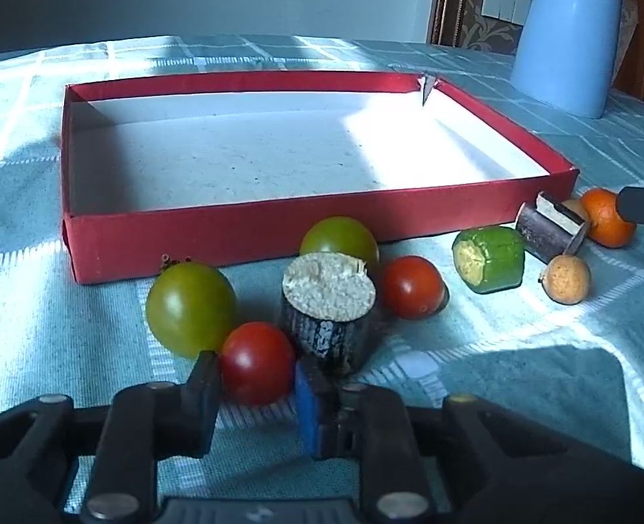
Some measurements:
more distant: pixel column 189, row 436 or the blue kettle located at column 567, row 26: the blue kettle located at column 567, row 26
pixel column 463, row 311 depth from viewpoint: 22.3 cm
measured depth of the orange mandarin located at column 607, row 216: 28.3 cm
